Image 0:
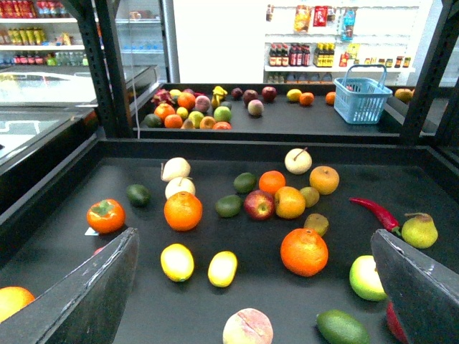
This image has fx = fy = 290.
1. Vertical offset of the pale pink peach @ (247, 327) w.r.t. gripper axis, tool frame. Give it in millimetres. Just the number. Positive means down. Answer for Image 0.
382
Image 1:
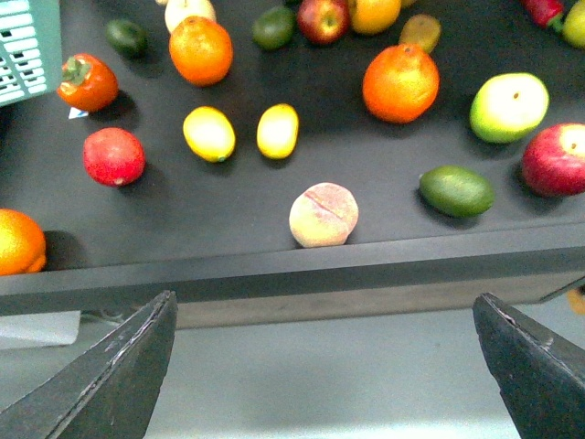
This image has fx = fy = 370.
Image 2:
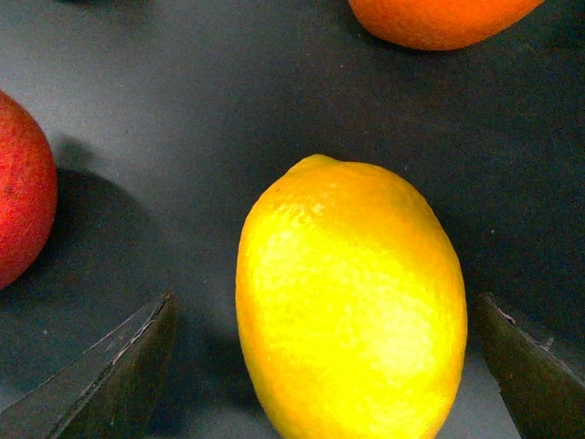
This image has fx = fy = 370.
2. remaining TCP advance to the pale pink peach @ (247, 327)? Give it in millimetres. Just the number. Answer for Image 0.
204
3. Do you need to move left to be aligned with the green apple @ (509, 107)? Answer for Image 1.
no
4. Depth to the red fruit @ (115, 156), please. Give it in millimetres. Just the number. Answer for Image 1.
456
